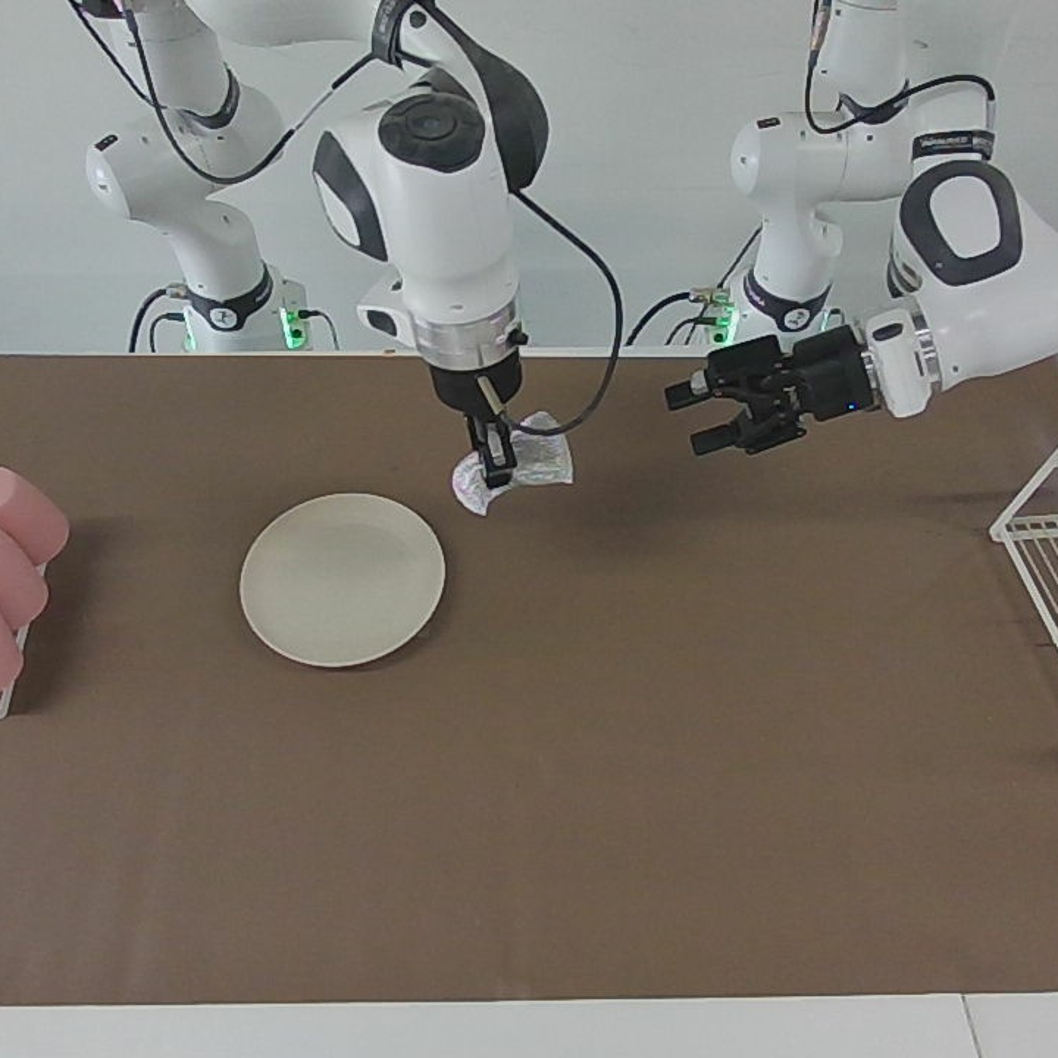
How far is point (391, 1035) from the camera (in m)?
0.766
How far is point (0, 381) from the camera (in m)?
1.207
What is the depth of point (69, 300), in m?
1.914
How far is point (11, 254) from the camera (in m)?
1.815
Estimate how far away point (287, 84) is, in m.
1.554
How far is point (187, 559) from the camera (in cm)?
104.5
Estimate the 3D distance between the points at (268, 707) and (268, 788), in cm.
8.8
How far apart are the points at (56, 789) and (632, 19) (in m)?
1.413
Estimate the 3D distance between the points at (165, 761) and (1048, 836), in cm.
87.1
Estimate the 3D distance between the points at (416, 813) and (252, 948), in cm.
18.5
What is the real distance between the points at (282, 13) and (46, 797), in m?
0.742
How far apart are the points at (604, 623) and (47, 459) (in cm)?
72.0
